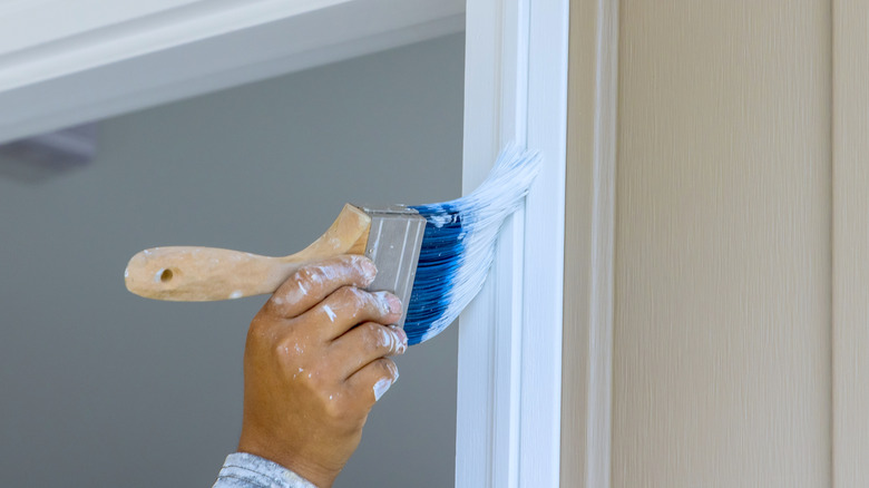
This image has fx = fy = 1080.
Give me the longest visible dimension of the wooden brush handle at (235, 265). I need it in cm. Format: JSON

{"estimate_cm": 13}

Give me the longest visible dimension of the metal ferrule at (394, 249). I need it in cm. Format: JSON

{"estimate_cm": 7}

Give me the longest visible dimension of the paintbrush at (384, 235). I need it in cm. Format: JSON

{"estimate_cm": 25}

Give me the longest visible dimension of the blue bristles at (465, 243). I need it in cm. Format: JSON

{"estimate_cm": 15}

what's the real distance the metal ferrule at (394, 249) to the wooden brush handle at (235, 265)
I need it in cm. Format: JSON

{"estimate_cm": 11}

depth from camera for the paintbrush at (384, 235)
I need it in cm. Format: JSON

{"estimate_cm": 65}

